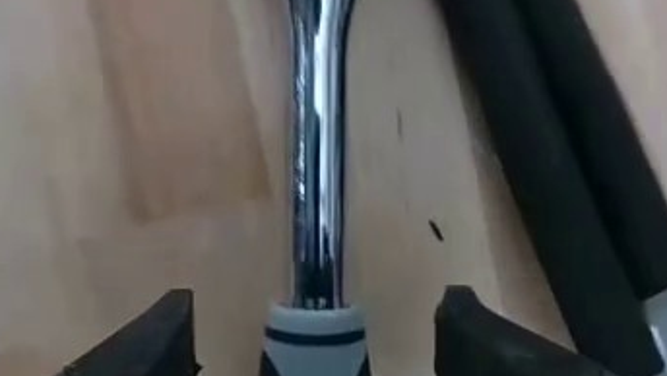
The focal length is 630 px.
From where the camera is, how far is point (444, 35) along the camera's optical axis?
0.14m

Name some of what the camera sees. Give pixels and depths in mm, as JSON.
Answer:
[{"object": "ratchet wrench", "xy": [313, 150], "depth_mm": 121}]

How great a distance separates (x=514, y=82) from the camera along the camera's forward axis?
131 millimetres

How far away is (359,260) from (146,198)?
0.05 metres

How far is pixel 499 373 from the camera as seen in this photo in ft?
0.27

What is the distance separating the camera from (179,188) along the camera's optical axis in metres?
0.13

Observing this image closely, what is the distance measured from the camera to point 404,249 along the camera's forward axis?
13.8 centimetres

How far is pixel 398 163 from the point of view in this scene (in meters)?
0.14

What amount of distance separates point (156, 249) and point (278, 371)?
0.125ft

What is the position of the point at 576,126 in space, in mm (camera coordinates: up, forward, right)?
(12, 132, 48)

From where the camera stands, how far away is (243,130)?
134 millimetres

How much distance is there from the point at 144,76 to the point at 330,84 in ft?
0.13

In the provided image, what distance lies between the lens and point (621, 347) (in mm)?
132

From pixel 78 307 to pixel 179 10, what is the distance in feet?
0.22

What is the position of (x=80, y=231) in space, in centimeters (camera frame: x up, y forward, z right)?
(-0.9, 13.0, -5.5)
